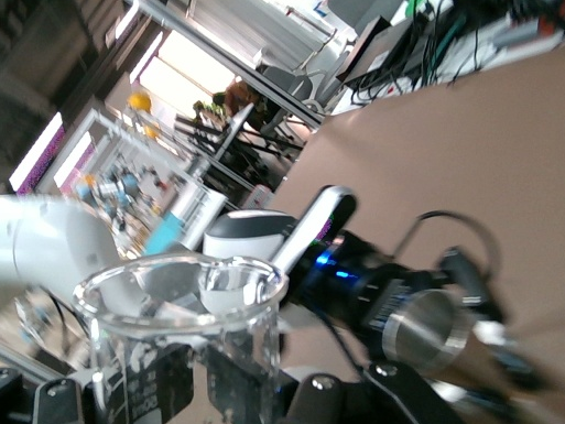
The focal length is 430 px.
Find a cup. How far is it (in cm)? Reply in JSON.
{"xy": [183, 324], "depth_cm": 9.2}
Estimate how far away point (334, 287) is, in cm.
32.1
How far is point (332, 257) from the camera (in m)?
0.326
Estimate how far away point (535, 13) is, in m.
0.637
